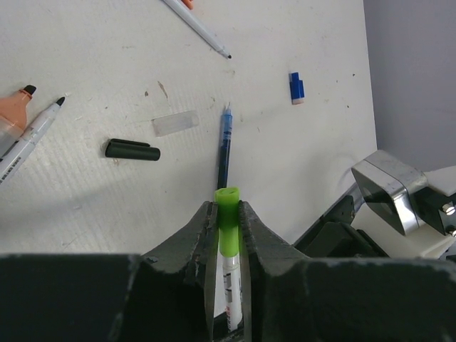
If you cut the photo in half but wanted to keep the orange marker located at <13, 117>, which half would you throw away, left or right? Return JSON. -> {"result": "right"}
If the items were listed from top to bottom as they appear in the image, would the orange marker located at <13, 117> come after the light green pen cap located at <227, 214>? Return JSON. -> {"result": "no"}
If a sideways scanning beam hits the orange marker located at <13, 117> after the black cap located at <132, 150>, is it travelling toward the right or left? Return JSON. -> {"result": "left"}
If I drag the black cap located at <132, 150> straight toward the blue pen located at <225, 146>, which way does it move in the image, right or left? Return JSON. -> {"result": "right"}
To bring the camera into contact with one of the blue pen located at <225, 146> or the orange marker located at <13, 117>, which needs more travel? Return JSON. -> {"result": "the blue pen"}
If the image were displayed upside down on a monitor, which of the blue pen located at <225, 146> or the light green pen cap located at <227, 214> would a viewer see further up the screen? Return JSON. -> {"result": "the light green pen cap"}
